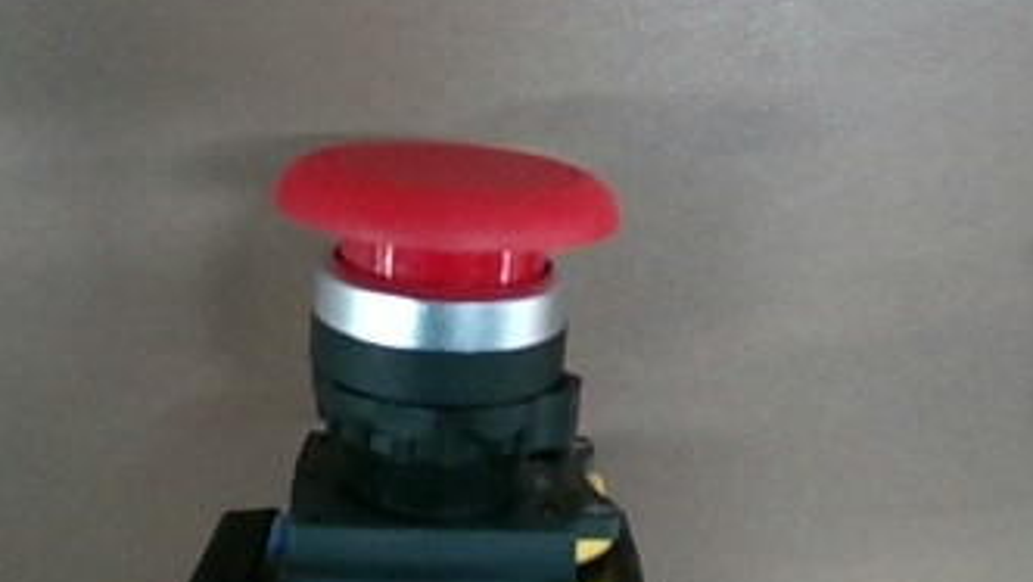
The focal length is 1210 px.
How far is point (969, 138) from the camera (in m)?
0.173
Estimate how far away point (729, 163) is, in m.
0.172
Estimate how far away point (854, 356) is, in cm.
17.8
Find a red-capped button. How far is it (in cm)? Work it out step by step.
Position in the image: (443, 216)
Endpoints: (277, 204), (615, 230)
Span in pixels = √((615 − 277)² + (230 − 204)²) = 339 px
True span ≈ 3.7 cm
Depth = focal length × true span ÷ span in pixels = 1210 × 3.7 ÷ 339 = 13.2 cm
